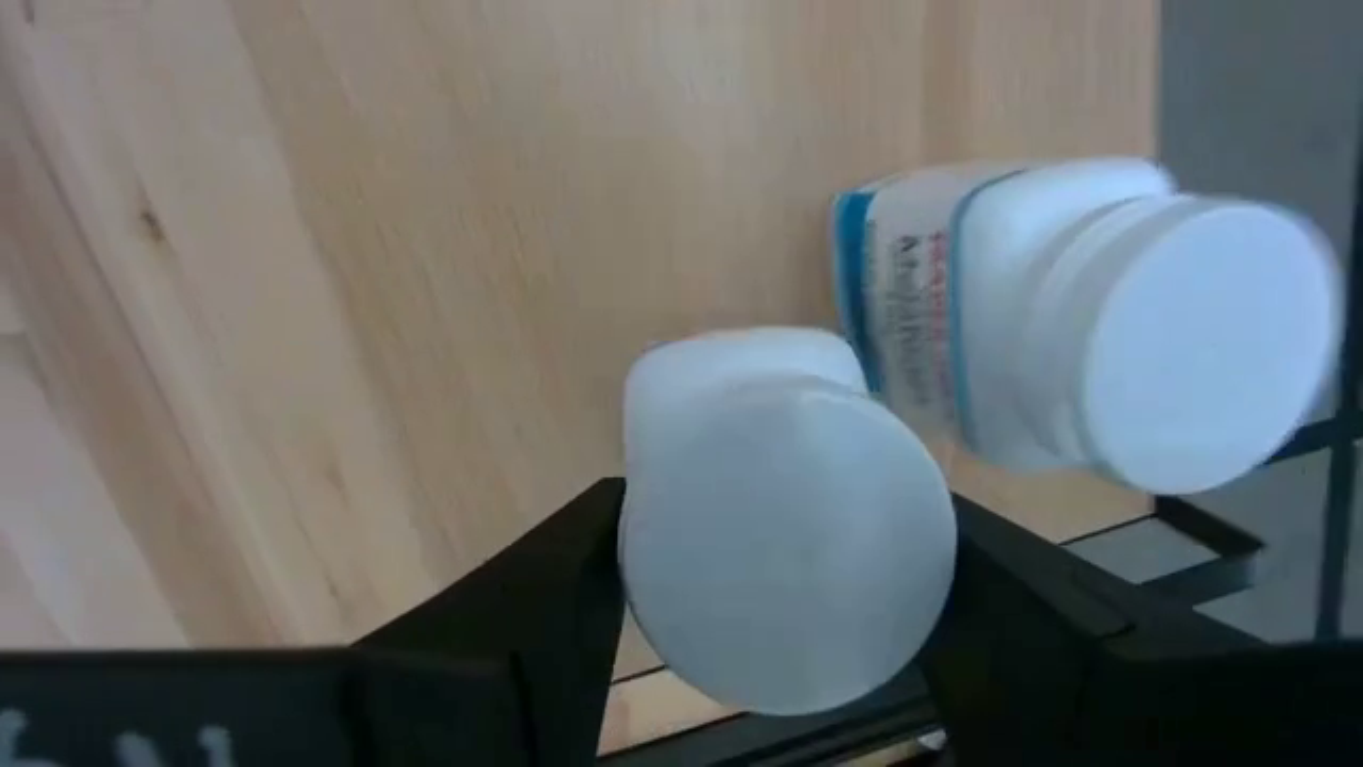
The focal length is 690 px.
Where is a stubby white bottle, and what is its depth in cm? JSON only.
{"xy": [1091, 312], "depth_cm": 8.6}
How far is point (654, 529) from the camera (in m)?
0.075
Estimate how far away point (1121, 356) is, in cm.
8.6
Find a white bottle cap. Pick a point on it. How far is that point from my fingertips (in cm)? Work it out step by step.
Where the fingertips would meet: pixel (754, 506), depth ≈ 10.9 cm
White bottle cap: pixel (789, 523), depth ≈ 7.4 cm
Ahead = object depth − fingertip depth = 7.4 − 10.9 = -3.5 cm
Right of the fingertips ≈ 0.0 cm
Down from the fingertips ≈ -0.4 cm
Total distance = √(ahead² + right² + down²) = √((-3.5)² + 0.0² + (-0.4)²) = 3.5 cm
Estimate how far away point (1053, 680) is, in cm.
6.0
